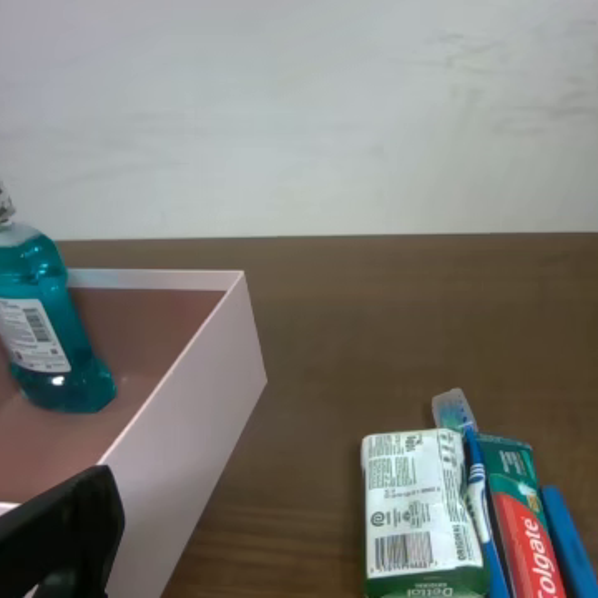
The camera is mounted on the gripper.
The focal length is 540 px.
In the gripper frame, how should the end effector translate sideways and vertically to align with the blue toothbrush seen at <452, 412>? Right: 4.6 centimetres, down: 13.9 centimetres.
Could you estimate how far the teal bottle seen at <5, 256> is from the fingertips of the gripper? 31.3 centimetres.
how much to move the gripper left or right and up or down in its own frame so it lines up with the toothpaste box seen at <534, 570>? Right: 6.9 centimetres, down: 14.1 centimetres.
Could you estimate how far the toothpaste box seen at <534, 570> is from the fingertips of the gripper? 18.5 centimetres.
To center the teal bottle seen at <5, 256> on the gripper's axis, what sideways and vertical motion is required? Left: 22.0 centimetres, down: 3.7 centimetres.
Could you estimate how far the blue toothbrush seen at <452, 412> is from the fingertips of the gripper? 25.8 centimetres.
